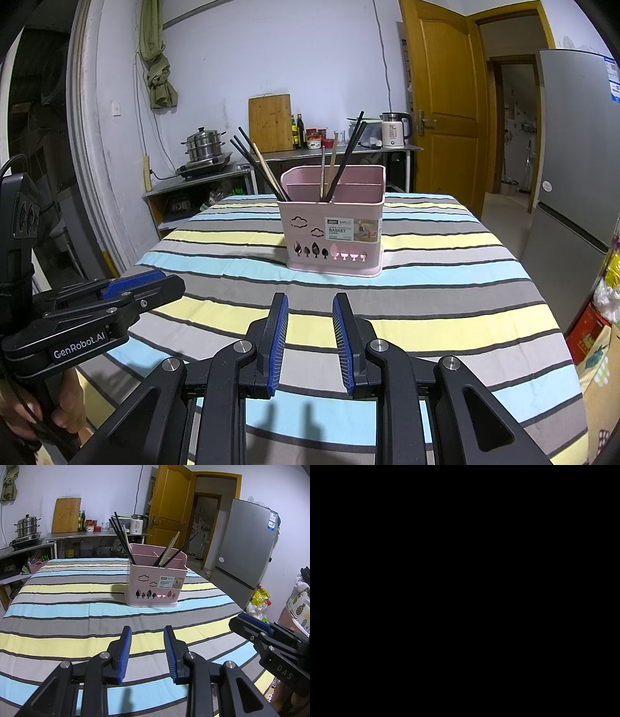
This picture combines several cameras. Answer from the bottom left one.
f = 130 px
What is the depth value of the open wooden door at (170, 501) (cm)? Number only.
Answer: 158.3
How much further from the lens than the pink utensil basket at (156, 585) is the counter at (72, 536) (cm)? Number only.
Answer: 66.2
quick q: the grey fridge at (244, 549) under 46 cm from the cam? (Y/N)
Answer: N.
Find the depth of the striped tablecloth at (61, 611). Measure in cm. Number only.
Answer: 25.6
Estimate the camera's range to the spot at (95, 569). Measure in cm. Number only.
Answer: 47.8
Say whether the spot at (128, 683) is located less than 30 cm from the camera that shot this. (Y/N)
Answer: Y.
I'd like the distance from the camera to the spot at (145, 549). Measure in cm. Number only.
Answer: 36.3
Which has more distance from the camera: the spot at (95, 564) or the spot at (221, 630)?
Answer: spot at (95, 564)
